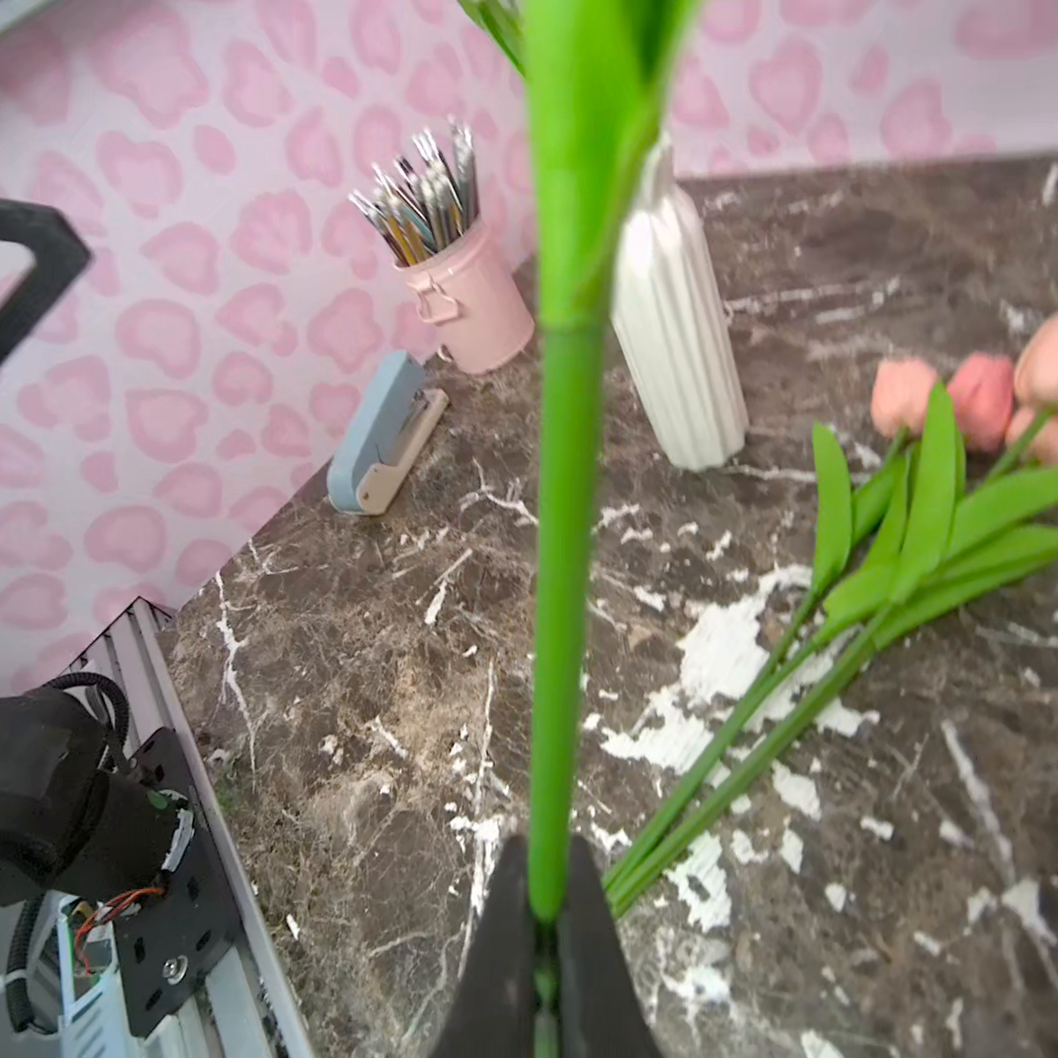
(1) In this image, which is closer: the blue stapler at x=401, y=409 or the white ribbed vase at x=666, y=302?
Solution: The white ribbed vase.
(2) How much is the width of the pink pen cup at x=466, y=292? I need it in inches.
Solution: 3.3 inches.
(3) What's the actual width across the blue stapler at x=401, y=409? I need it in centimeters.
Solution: 6.4 centimeters.
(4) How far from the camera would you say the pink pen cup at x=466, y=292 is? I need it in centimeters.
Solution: 54.1 centimeters.
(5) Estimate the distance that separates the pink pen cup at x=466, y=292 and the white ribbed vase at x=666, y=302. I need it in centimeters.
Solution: 28.4 centimeters.
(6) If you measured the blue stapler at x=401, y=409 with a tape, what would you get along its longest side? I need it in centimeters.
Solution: 14.7 centimeters.
